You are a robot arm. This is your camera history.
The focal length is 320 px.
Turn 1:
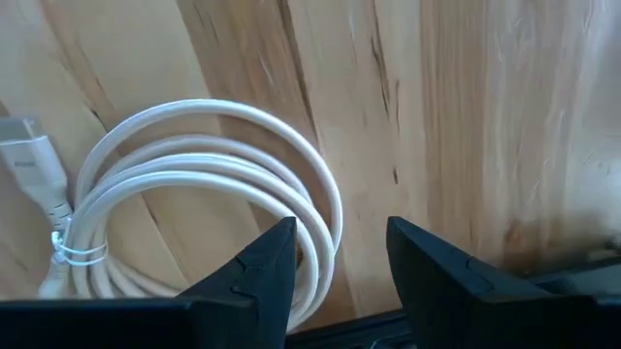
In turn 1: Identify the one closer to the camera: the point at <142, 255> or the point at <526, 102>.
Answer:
the point at <526, 102>
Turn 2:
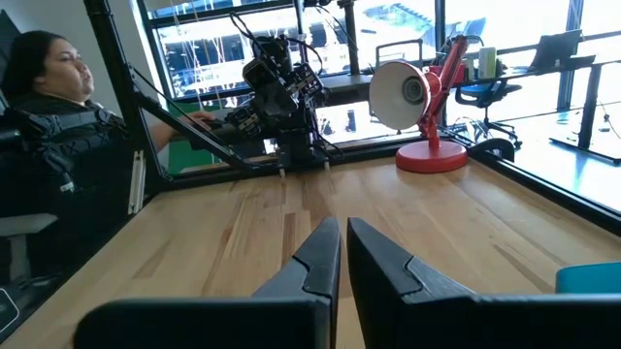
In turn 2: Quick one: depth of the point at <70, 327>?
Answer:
14.3 inches
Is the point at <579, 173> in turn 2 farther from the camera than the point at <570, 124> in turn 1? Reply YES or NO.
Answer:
YES
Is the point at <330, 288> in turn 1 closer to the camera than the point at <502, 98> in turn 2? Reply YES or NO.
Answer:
YES
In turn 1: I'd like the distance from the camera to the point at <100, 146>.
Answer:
6.1 inches
